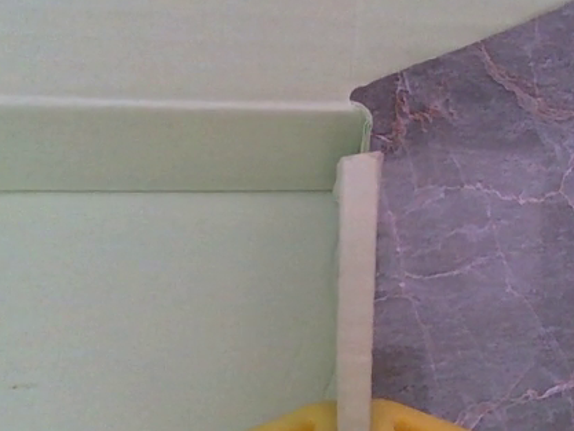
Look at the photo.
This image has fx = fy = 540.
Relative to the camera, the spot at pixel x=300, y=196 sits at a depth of 11.8 cm.
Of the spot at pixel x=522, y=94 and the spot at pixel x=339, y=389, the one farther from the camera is the spot at pixel x=522, y=94.
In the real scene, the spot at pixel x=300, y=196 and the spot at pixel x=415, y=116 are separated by 3.2 cm, point to point.
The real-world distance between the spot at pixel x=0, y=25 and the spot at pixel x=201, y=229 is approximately 6.2 cm.
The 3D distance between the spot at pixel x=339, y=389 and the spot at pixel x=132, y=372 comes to 5.6 cm.
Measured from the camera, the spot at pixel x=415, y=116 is 12.0 cm away.
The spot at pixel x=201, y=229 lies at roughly 11.8 cm from the camera.
